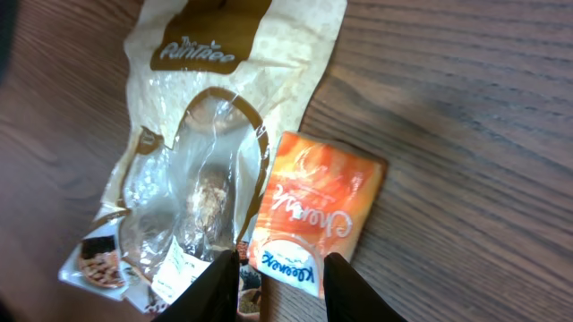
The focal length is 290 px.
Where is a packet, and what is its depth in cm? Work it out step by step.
Location: (325, 180)
Edge pixels: (265, 194), (359, 232)
Size in pixels = √((359 − 265)² + (232 − 194)²) = 101 px
True size ≈ 5.0 cm
Depth = focal length × true size / size in pixels = 290 × 5.0 / 101 = 14.4 cm
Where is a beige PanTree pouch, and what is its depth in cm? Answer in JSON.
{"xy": [229, 56], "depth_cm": 16.3}
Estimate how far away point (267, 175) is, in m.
0.17
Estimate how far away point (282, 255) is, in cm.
15.0
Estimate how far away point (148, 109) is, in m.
0.20
